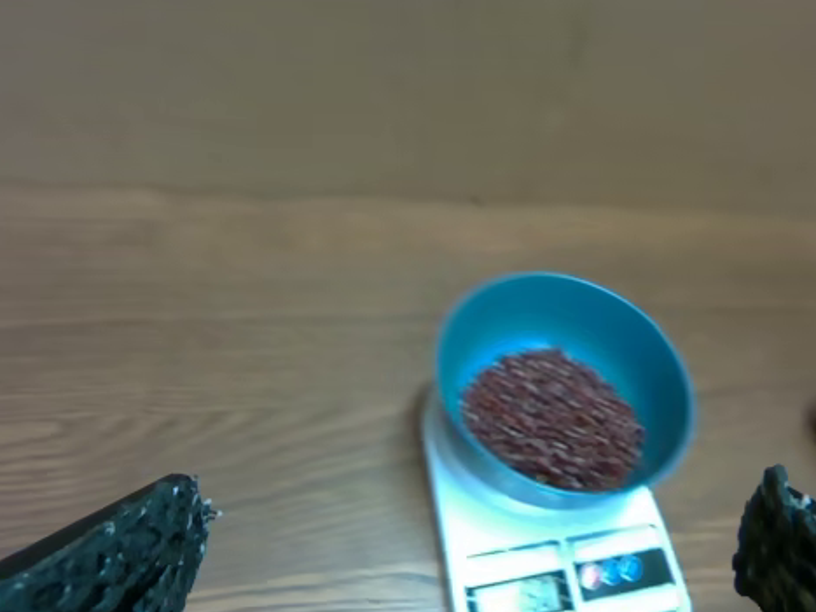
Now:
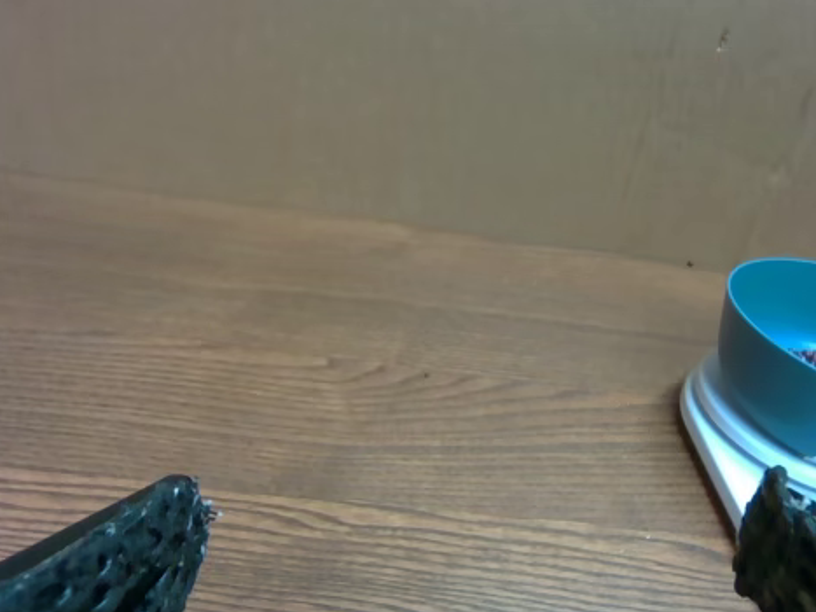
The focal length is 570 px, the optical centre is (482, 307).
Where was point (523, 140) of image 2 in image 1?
[273, 94]
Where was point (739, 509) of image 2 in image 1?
[446, 541]
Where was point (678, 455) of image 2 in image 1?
[414, 472]
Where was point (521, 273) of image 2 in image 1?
[291, 248]
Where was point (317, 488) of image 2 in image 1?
hidden
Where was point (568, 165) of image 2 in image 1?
[332, 117]
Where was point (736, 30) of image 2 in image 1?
out of view
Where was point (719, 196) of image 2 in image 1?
[500, 137]
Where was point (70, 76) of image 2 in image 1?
out of view
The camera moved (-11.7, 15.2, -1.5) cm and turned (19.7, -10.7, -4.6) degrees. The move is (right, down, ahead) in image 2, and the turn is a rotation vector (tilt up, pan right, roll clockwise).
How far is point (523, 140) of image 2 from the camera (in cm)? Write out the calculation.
Same point in image 1: (273, 94)
Lens distortion: small
Without the rotation = (273, 94) rotated by (-19.7, 10.7, 4.6) degrees = (406, 294)
Parallax in y = 294 − 140 = 154 px
Pixels from centre = 294 − 307 = -13 px
Depth = (focal length × move down − pixels from centre × move ahead) ÷ parallax = (570 × 15.2 − (-13) × (-1.5)) ÷ 154 = (8664 − 19.5) ÷ 154 = 8644.5 ÷ 154 = 56.1 cm
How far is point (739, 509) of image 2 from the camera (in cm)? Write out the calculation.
Same point in image 1: (446, 541)
Lens distortion: small
Without the rotation = (446, 541) rotated by (-19.7, 10.7, 4.6) degrees = (526, 822)
Parallax in y = 822 − 509 = 313 px
Pixels from centre = 822 − 307 = 515 px
Depth = (focal length × move down − pixels from centre × move ahead) ÷ parallax = (570 × 15.2 − 515 × (-1.5)) ÷ 313 = (8664 − (-772.5)) ÷ 313 = 9436.5 ÷ 313 = 30.1 cm
